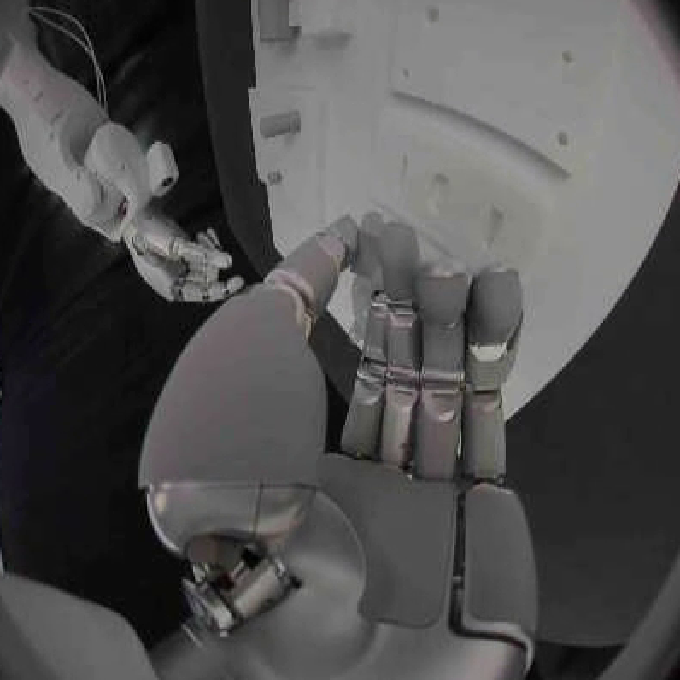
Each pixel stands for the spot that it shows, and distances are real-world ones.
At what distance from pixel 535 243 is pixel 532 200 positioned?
18 millimetres

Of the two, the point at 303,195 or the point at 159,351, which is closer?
the point at 303,195

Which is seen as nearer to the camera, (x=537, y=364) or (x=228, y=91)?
(x=537, y=364)

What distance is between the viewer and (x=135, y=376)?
787 mm

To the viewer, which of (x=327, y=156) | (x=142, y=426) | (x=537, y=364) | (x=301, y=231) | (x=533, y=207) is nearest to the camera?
(x=533, y=207)

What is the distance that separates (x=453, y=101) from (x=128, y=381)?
4.029 feet

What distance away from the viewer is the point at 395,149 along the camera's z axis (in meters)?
0.131

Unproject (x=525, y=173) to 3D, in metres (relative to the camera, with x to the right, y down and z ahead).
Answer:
(0.093, -0.064, 0.082)

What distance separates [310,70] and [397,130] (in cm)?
10.6

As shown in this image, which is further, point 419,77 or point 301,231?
point 301,231

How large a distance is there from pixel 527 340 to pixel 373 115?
0.528ft

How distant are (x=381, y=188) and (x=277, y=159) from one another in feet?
0.505

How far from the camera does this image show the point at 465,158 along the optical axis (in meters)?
0.100

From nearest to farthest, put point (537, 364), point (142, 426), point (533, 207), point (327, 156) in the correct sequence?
point (533, 207) → point (537, 364) → point (327, 156) → point (142, 426)

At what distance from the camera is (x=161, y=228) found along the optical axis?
20.4cm

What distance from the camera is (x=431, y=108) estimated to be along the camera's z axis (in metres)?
0.102

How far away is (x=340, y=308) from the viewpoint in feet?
0.984

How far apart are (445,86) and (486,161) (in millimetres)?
39

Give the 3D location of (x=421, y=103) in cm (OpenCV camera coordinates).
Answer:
(4.9, -11.1, 10.5)

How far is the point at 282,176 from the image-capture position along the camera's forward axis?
0.798 ft

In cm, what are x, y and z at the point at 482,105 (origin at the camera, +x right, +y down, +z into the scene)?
(7.0, -8.9, 7.7)

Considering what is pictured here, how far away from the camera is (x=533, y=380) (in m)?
0.130

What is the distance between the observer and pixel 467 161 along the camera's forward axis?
10.0 centimetres
